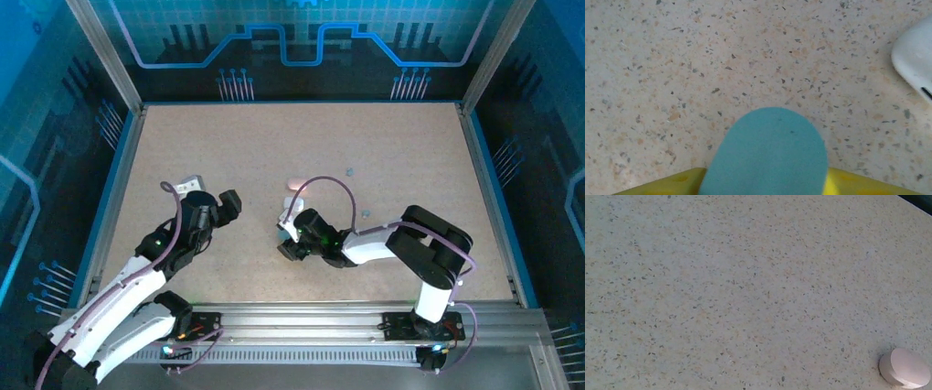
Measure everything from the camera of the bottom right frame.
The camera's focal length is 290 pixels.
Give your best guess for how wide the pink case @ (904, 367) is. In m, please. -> About 0.043 meters, judging by the image.
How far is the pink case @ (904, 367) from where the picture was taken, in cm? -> Around 32.2 centimeters.
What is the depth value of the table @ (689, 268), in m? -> The camera is 0.293 meters from the table @ (689, 268).
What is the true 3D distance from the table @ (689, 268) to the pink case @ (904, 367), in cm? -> Approximately 25.5 centimeters.
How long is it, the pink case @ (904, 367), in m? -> It's about 0.062 meters long.
